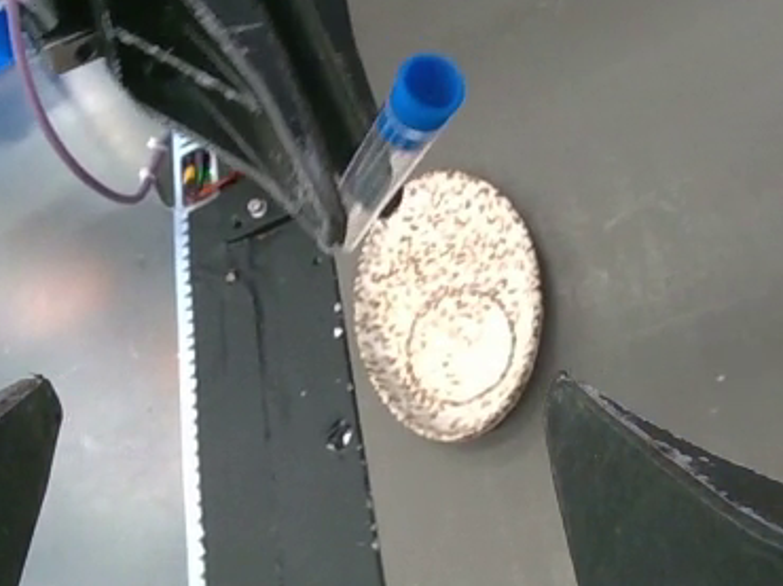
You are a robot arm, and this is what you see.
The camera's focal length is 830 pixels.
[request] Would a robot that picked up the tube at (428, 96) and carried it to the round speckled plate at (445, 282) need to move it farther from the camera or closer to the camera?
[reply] farther
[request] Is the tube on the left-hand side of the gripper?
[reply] No
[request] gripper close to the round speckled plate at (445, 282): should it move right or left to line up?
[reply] right
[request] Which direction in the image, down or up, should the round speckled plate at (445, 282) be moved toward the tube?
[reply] up
